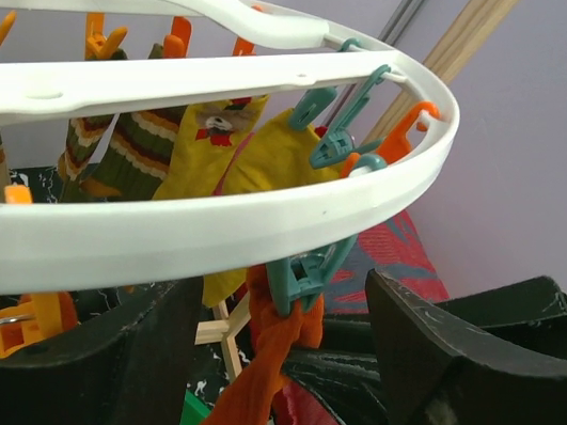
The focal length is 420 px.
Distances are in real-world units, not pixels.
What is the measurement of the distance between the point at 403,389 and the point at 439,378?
26 mm

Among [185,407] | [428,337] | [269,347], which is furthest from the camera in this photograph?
[185,407]

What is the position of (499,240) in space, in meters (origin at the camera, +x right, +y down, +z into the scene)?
(0.377, 0.050, 0.715)

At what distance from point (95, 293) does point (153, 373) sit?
1.739 feet

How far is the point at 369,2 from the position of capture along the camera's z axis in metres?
0.74

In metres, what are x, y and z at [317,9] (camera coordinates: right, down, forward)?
(0.057, -0.336, 0.693)

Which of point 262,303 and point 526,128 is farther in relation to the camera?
point 526,128

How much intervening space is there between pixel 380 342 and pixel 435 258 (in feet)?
2.44

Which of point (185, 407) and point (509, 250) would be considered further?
point (509, 250)

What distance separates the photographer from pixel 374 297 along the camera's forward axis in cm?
13.8

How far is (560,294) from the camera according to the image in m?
0.17

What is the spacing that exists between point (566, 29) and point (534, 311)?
61.8 cm

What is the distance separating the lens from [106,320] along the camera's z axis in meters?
0.09

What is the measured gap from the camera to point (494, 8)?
27.0 centimetres

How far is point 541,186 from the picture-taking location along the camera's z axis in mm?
654

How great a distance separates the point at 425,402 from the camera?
86 millimetres

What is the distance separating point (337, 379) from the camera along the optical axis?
17.0 cm
